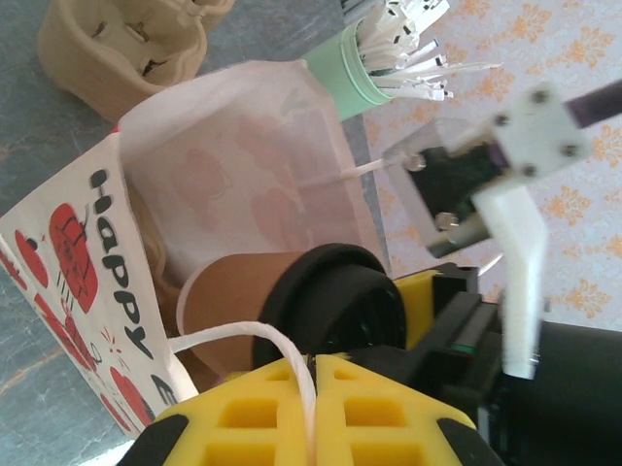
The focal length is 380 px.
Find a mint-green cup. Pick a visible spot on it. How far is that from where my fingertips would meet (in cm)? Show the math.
Where the fingertips would meet: at (311, 375), depth ~ 9.4 cm
Mint-green cup: at (333, 62), depth ~ 46.1 cm
Forward = object depth - fingertip depth = 46.1 - 9.4 = 36.7 cm
Right of the fingertips ~ 3.2 cm
Down from the fingertips ~ -24.2 cm
Straight-line distance = sqrt(forward**2 + right**2 + down**2) = sqrt(36.7**2 + 3.2**2 + (-24.2)**2) = 44.1 cm
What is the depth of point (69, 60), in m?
0.28
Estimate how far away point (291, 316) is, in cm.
14.8
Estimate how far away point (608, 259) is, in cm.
53.8
